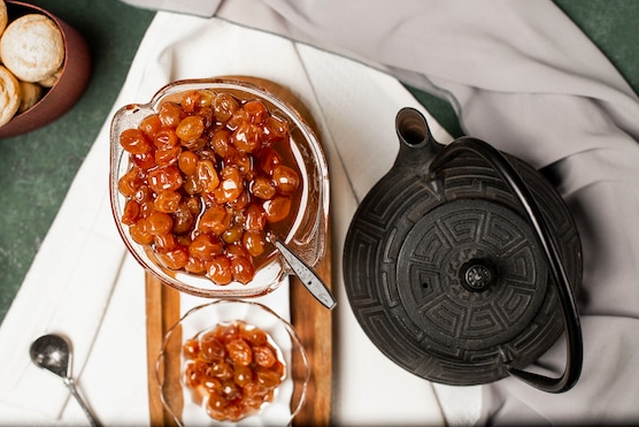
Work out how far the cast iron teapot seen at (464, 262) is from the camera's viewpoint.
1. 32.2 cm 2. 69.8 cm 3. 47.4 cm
2
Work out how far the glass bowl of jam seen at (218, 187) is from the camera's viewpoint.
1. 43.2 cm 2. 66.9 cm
2
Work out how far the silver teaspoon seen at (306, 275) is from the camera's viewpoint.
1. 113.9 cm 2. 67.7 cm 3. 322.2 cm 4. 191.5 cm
2
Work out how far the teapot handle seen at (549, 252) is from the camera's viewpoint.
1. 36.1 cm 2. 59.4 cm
2
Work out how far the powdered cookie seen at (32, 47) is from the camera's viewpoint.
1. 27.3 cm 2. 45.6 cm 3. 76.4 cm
3
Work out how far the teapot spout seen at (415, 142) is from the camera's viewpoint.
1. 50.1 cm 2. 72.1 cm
2
